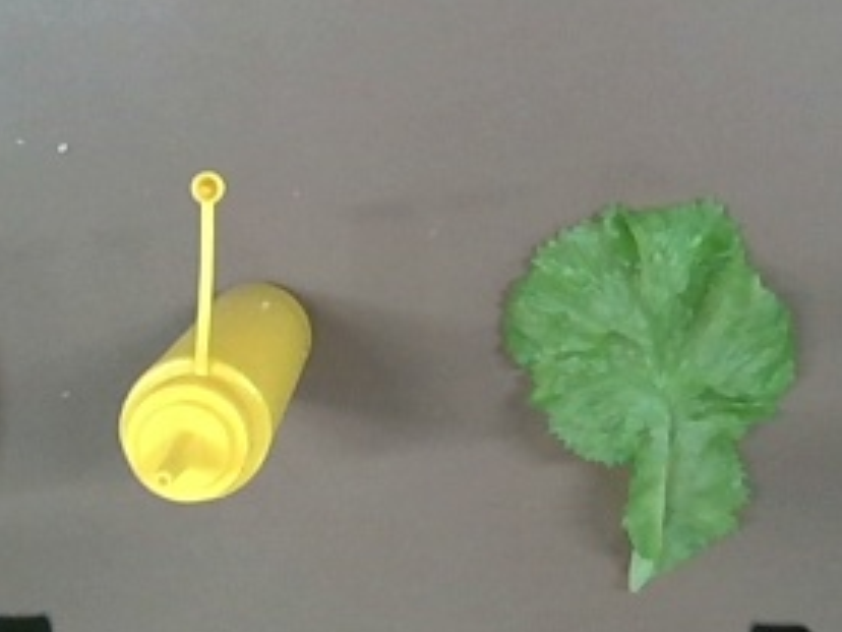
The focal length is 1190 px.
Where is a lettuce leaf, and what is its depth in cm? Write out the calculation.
Location: (648, 331)
Endpoints: (587, 222), (742, 509)
Apparent size = sqrt((742 - 587)**2 + (509 - 222)**2) = 326 px
Actual size ~ 14.3 cm
Depth = focal length * actual size / apparent size = 1190 * 14.3 / 326 = 52.2 cm
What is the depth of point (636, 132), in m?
0.497
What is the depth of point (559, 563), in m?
0.523
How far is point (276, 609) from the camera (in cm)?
52.4
